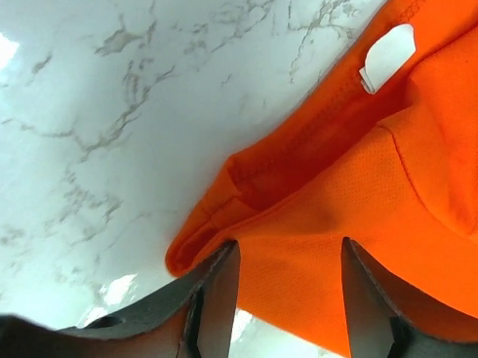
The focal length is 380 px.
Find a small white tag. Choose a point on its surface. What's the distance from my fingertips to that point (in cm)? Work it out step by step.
Where the fingertips would meet: at (288, 251), depth ≈ 14.9 cm
Small white tag: at (391, 51), depth ≈ 15.3 cm
Ahead = object depth - fingertip depth = 15.3 - 14.9 = 0.4 cm
Right of the fingertips ≈ 4.2 cm
Down from the fingertips ≈ -8.0 cm
Total distance = √(ahead² + right² + down²) = √(0.4² + 4.2² + (-8.0)²) = 9.0 cm
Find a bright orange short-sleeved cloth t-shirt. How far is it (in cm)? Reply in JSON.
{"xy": [458, 172], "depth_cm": 19.7}
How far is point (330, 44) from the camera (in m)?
0.147
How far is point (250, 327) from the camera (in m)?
0.179
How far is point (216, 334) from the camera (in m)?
0.107
